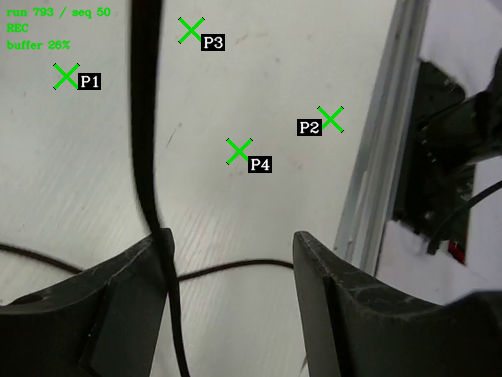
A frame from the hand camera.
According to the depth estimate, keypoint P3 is 26 cm from the camera.
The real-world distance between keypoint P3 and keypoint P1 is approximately 10 cm.
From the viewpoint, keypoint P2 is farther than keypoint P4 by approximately 5 cm.
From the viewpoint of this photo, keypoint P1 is 22 cm away.
